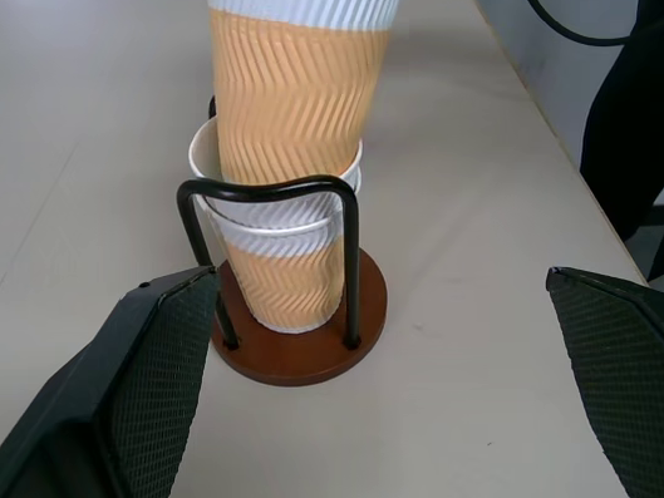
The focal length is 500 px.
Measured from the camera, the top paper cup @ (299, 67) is 6.3 inches away.
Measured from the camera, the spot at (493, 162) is 14.3 inches away.
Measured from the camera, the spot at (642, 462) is 2.9 inches away.
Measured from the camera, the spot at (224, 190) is 6.7 inches away.
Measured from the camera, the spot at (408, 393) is 10.1 inches away.
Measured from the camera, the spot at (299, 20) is 5.9 inches away.
